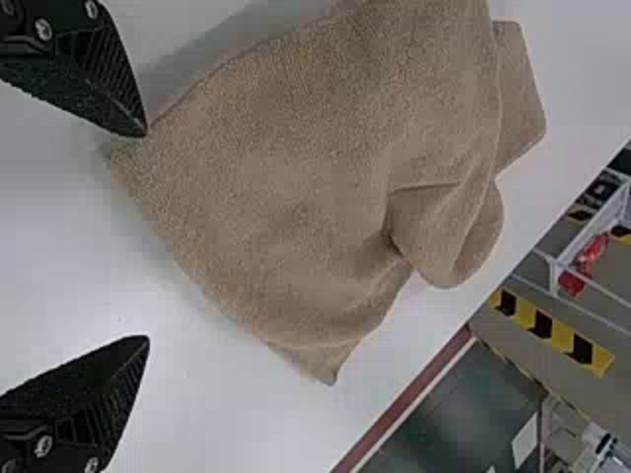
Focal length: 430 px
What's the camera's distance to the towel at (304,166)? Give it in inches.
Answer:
12.0in or so.
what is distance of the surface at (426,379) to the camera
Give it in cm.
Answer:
Approximately 285.9cm.
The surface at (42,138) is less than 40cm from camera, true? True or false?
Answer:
True
